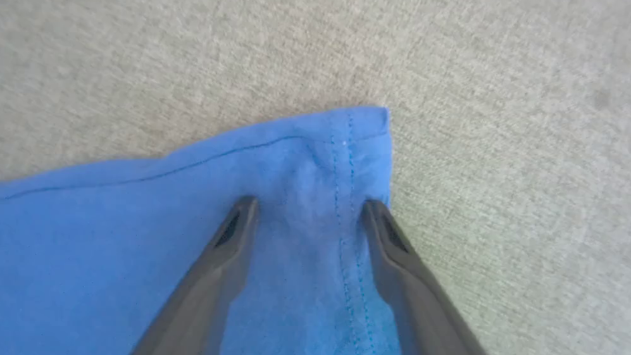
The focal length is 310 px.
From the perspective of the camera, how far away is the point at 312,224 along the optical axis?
116 millimetres

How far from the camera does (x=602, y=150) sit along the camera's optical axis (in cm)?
10.8

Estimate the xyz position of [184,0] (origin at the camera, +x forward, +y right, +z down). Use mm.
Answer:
(103, -44, -60)

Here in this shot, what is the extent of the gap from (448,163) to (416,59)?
1.46 inches

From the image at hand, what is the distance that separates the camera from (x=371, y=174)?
4.34 inches

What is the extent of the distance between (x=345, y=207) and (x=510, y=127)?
0.062 metres

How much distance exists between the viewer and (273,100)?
0.107 m

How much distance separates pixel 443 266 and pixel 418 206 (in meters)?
0.023

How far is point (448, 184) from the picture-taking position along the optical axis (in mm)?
110

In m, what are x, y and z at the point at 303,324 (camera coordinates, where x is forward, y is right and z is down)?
(0.120, -0.005, 0.057)

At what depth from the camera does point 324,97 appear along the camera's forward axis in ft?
0.351

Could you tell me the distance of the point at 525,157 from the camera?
110mm

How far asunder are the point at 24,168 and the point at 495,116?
0.171 m

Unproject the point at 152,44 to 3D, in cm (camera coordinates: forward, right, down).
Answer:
(10.4, -5.6, -4.6)

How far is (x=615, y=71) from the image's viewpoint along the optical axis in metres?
0.106

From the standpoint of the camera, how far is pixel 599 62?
106 millimetres

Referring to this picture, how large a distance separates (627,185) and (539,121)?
1.47 inches

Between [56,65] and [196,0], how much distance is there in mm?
57
